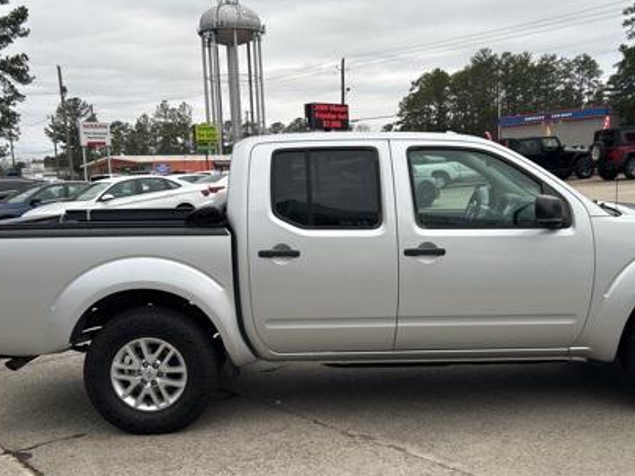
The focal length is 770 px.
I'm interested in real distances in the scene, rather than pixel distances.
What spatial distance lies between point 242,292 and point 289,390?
52.2 inches

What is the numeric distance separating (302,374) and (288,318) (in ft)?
5.08

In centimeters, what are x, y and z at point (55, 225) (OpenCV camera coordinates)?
(-163, -7, 491)

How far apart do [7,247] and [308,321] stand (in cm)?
188

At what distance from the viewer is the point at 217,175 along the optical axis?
19.8m

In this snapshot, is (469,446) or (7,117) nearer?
(469,446)

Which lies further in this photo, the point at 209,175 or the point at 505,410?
the point at 209,175

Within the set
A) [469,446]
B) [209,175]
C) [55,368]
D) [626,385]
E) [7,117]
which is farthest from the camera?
[7,117]

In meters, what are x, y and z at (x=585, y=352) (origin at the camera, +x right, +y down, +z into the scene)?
(1.71, 0.73, 4.78)

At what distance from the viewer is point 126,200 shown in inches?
647

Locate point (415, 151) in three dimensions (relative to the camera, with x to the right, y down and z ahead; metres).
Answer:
(0.62, -0.54, 4.85)

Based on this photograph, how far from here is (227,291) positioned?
4744 millimetres

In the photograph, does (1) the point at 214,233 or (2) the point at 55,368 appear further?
(2) the point at 55,368

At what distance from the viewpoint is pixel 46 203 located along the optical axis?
2006 centimetres

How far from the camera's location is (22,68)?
51.0 meters

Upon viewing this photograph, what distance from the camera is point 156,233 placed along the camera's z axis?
4.76m

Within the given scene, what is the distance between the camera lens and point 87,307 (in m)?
4.73

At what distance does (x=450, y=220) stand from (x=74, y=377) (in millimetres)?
3570

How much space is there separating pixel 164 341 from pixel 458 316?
1.82 meters

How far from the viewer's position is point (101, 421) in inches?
206

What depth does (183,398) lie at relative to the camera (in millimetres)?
4783

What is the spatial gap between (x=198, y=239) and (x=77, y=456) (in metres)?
1.48

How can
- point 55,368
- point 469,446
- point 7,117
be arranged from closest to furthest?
1. point 469,446
2. point 55,368
3. point 7,117
